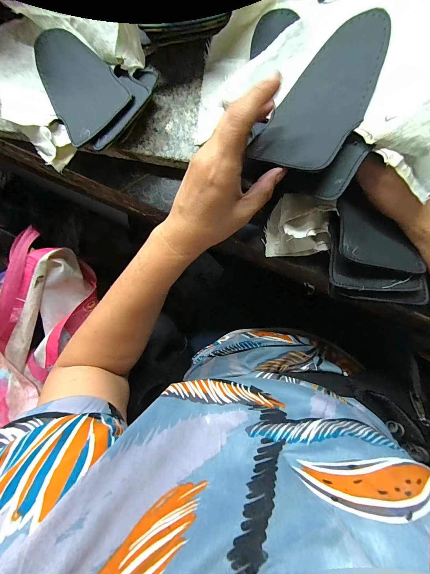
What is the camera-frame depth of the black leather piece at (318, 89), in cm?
23.1
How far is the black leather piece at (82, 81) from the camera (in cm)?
27.8
